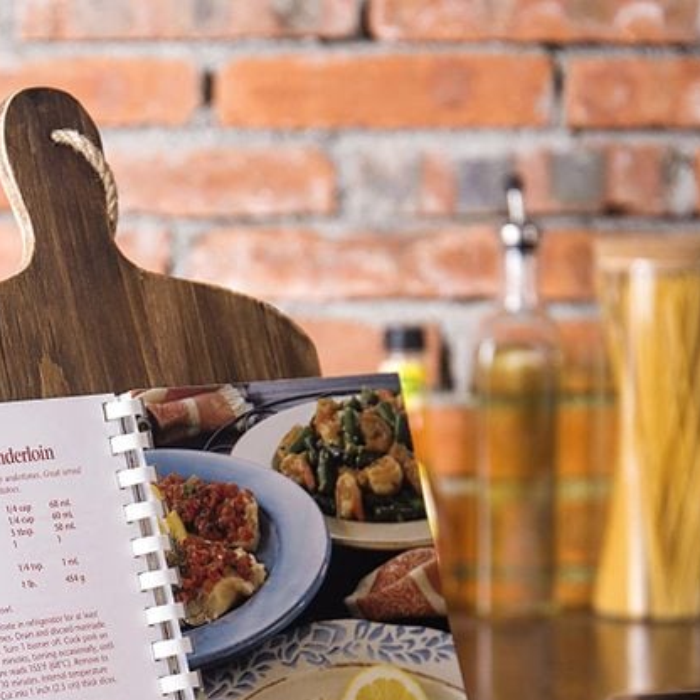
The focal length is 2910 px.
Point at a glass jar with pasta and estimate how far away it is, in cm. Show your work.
Location: (670, 424)
Edges: (667, 616), (670, 236)
Apparent span = sqrt((670 - 667)^2 + (616 - 236)^2) = 380 px
Real span: about 27.4 cm
Depth = focal length * real span / apparent span = 2910 * 27.4 / 380 = 209.8 cm
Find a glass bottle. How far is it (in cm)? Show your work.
Location: (517, 433)
Edges: (517, 177), (517, 615)
Apparent span = 615 - 177 = 438 px
Real span: about 32.3 cm
Depth = focal length * real span / apparent span = 2910 * 32.3 / 438 = 214.6 cm
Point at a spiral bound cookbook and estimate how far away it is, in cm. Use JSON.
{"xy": [140, 685], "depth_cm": 112.4}
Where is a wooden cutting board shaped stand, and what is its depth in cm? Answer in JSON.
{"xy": [116, 352], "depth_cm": 119.4}
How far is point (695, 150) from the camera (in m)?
2.21
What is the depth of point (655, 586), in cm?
210.7
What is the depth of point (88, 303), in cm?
119.7
